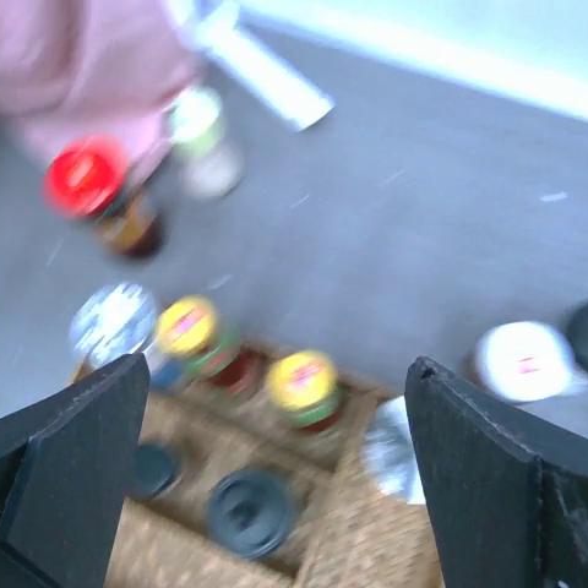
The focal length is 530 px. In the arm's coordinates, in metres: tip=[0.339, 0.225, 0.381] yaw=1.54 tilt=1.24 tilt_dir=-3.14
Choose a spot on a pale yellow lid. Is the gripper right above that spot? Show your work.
Pale yellow lid: pixel (301, 376)
Where the gripper would land: (315, 459)
Offset right in the image ≈ -0.001 m
Offset up in the image ≈ 0.034 m
Image right, in the arm's axes = (cos(yaw), sin(yaw)) = (cos(1.54), sin(1.54)) = (0.031, 1.000)
Image up, in the arm's axes = (-sin(yaw), cos(yaw)) = (-1.000, 0.031)
Move = offset right * image right + offset up * image up = -0.001 * (0.031, 1.000) + 0.034 * (-1.000, 0.031) = (-0.034, 0.000) m
New position = tip + move = (0.339, 0.225) + (-0.034, 0.000) = (0.305, 0.225) m
Length of the move = sqrt((-0.034)^2 + 0.000^2) = 0.034 m
Lined up (within 0.02 m)? 0.034 >= 0.02, so no
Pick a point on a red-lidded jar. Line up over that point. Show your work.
Red-lidded jar: pixel (96, 196)
Where the gripper would land: (315, 459)
Offset right in the image ≈ -0.170 m
Offset up in the image ≈ 0.198 m
Image right, in the arm's axes = (cos(yaw), sin(yaw)) = (cos(1.54), sin(1.54)) = (0.031, 1.000)
Image up, in the arm's axes = (-sin(yaw), cos(yaw)) = (-1.000, 0.031)
Move = offset right * image right + offset up * image up = -0.170 * (0.031, 1.000) + 0.198 * (-1.000, 0.031) = (-0.203, -0.164) m
New position = tip + move = (0.339, 0.225) + (-0.203, -0.164) = (0.136, 0.061) m
Length of the move = sqrt((-0.203)^2 + (-0.164)^2) = 0.261 m
Lined up already (within 0.02 m)? 0.261 >= 0.02, so no
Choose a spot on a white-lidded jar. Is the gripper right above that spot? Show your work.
White-lidded jar: pixel (207, 153)
Where the gripper would land: (315, 459)
Offset right in the image ≈ -0.094 m
Offset up in the image ≈ 0.278 m
Image right, in the arm's axes = (cos(yaw), sin(yaw)) = (cos(1.54), sin(1.54)) = (0.031, 1.000)
Image up, in the arm's axes = (-sin(yaw), cos(yaw)) = (-1.000, 0.031)
Move = offset right * image right + offset up * image up = -0.094 * (0.031, 1.000) + 0.278 * (-1.000, 0.031) = (-0.281, -0.085) m
New position = tip + move = (0.339, 0.225) + (-0.281, -0.085) = (0.058, 0.140) m
Length of the move = sqrt((-0.281)^2 + (-0.085)^2) = 0.294 m
Lined up (within 0.02 m)? 0.294 >= 0.02, so no
